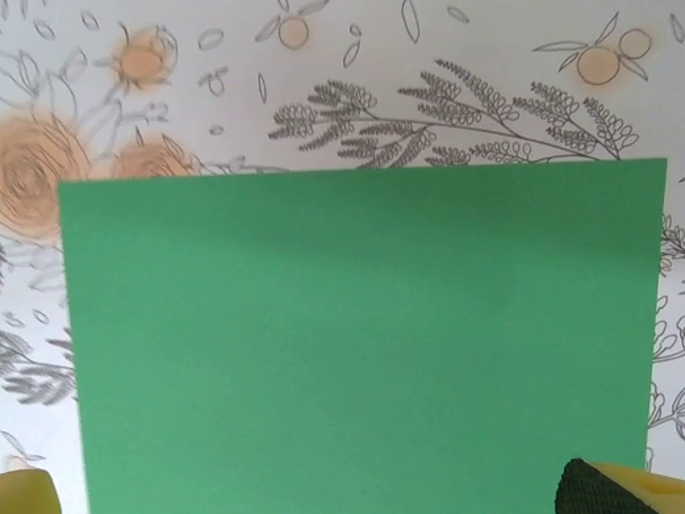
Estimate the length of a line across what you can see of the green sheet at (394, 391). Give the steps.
Physical span ~ 18.8 cm
Edges: (80, 403), (648, 383)
Span in pixels = sqrt((648 - 80)**2 + (403 - 383)**2) = 568 px
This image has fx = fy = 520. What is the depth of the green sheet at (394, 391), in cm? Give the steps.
Depth = focal length * physical span / span in pixels = 520 * 18.8 / 568 = 17.2 cm
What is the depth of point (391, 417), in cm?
17.0
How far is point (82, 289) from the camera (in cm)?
17.4
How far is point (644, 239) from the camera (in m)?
0.15
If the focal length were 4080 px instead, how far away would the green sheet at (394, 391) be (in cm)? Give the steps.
Depth = focal length * physical span / span in pixels = 4080 * 18.8 / 568 = 135.0 cm
